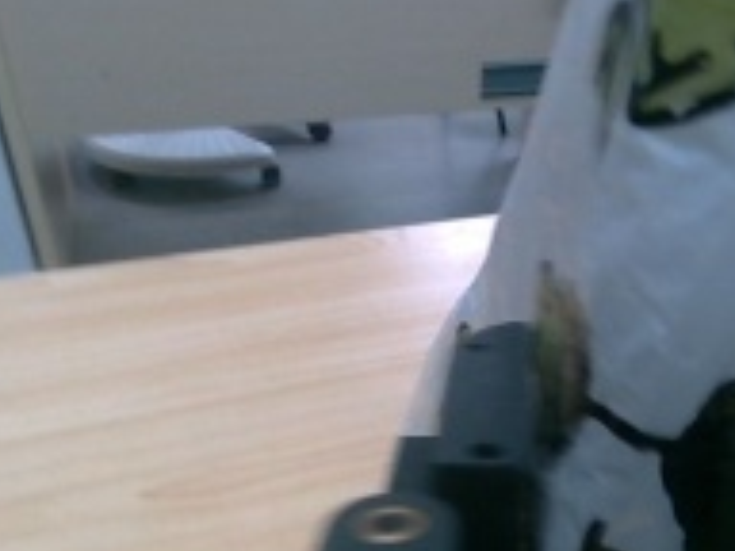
Which has the larger distance to the camera, the surface at column 442, row 166 or the surface at column 595, row 350? Reply in plain English.
Answer: The surface at column 442, row 166 is further away.
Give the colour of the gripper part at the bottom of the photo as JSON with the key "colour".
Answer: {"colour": "black"}
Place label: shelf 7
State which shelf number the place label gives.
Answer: The place label gives shelf 7.
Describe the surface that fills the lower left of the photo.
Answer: It is a flat tabletop with a light wood finish.
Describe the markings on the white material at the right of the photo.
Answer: It has printed-looking patches of green and black on a white background.
